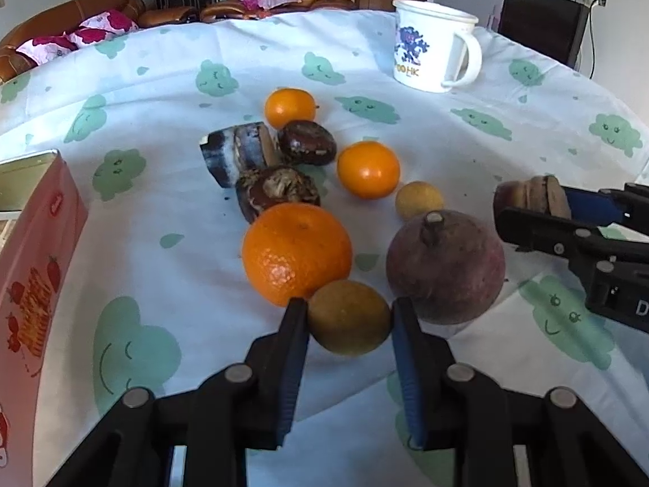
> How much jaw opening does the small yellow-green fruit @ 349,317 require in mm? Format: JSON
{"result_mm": 27}
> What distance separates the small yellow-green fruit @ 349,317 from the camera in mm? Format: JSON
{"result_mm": 105}
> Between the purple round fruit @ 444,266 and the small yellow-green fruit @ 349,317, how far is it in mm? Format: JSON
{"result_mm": 41}
